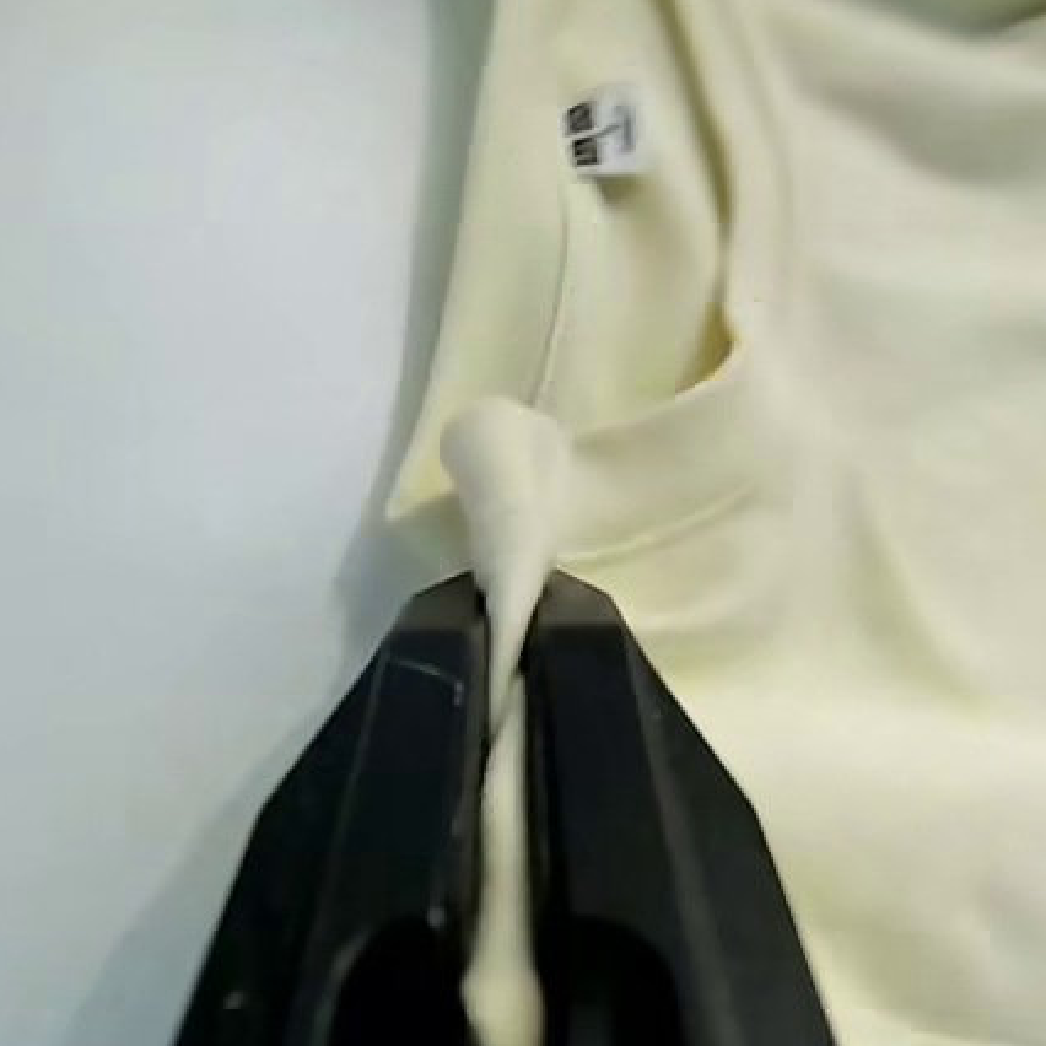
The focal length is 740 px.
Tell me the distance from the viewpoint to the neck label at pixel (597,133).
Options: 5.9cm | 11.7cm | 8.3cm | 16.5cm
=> 11.7cm
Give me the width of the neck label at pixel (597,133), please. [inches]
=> 0.5in
